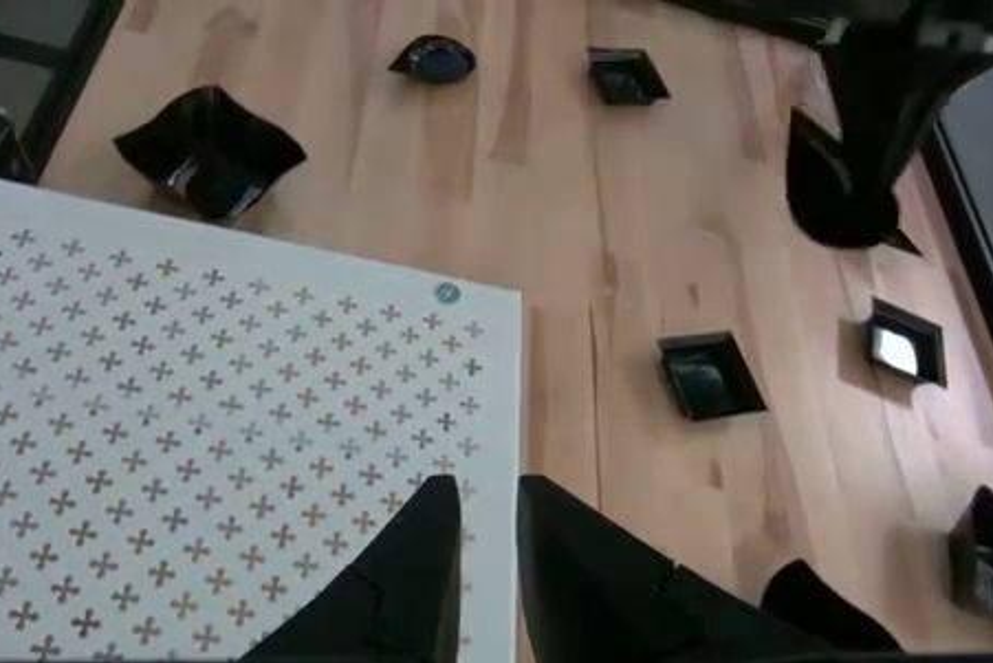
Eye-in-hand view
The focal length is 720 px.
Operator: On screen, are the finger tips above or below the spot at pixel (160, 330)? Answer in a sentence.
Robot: In the photo, the finger tips are below the spot at pixel (160, 330).
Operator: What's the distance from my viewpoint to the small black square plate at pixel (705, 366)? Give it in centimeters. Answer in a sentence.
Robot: It's 48.8 cm away.
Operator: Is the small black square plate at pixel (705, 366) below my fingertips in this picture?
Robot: No.
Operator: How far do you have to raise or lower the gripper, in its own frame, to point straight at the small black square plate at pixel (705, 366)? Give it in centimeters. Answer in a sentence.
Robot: Move the gripper 9.9 cm down.
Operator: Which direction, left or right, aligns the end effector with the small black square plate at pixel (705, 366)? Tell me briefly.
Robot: Easy: right.
